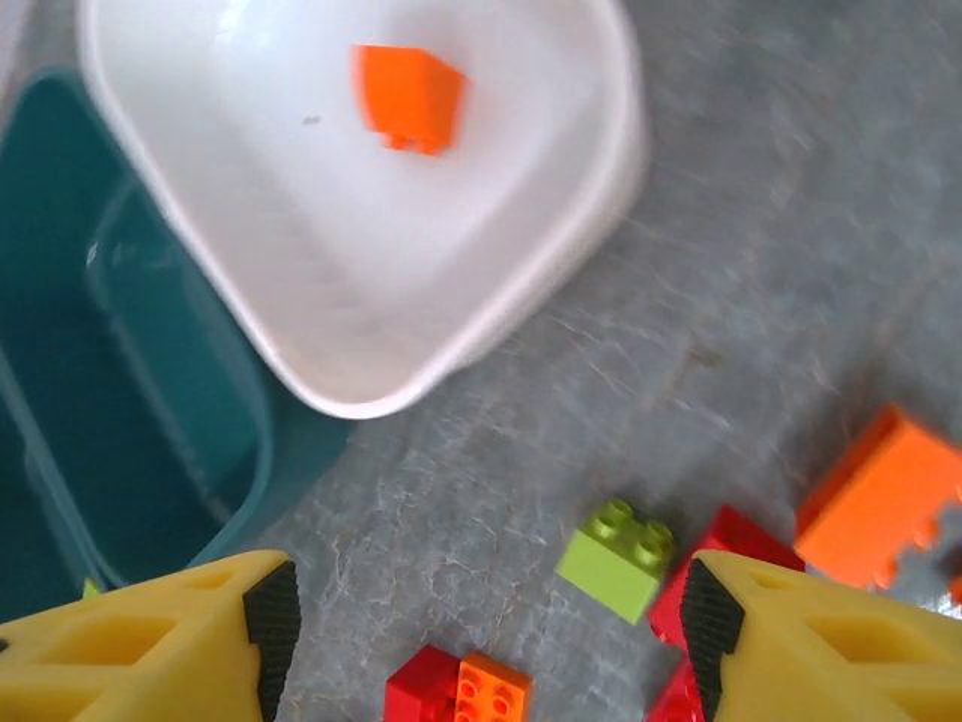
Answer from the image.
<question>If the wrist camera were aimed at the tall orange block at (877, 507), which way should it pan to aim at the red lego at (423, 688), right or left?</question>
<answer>left</answer>
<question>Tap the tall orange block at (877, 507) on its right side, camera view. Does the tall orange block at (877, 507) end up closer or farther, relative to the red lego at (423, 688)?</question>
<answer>closer</answer>
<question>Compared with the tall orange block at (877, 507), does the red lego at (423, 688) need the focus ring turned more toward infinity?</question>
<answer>yes</answer>
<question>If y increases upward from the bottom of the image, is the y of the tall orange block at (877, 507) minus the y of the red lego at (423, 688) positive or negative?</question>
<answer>positive</answer>
